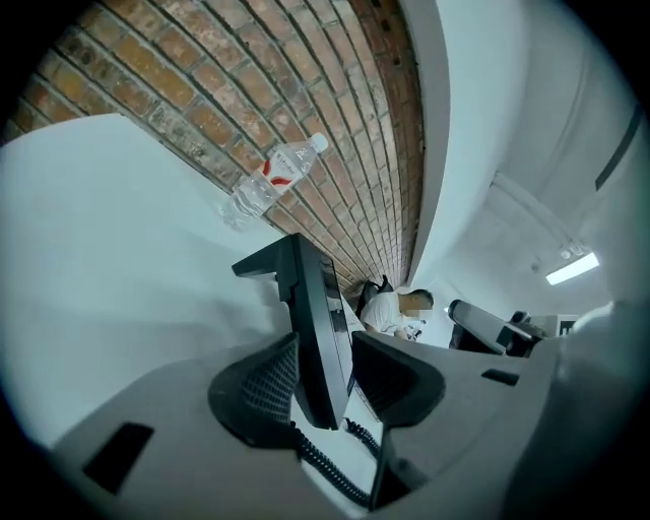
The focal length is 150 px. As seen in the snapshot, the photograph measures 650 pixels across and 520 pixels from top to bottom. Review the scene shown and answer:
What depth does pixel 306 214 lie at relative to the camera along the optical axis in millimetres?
517

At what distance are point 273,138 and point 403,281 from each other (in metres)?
2.901

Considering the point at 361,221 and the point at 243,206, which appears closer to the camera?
the point at 243,206

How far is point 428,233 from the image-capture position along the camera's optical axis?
98.0 cm

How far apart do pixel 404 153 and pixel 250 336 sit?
0.766 metres

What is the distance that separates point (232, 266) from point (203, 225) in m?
0.082

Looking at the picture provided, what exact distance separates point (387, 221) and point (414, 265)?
1158mm

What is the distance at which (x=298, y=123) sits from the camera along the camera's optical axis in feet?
0.972

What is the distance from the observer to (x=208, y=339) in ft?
0.338

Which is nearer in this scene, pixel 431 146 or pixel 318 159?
pixel 318 159

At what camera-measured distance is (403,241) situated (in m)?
1.192

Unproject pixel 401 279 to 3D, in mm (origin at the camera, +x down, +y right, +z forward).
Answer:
(343, 1260, 2406)

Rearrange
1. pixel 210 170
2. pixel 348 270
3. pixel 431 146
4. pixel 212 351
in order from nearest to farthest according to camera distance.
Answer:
1. pixel 212 351
2. pixel 210 170
3. pixel 431 146
4. pixel 348 270

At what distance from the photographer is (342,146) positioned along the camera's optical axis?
1.302 feet

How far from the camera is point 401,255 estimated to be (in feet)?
4.699

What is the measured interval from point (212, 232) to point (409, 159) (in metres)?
0.768

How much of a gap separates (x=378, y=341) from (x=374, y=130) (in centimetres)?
57.6

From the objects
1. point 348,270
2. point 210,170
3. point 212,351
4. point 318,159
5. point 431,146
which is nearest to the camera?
point 212,351

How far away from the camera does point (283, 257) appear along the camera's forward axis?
5.93 inches

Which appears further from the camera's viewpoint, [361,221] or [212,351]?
[361,221]

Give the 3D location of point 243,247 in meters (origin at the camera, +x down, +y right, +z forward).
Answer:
(-0.021, -0.146, 0.249)

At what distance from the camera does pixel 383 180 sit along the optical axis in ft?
1.911

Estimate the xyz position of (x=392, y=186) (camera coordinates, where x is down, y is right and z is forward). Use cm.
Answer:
(-33.9, 30.6, 63.9)
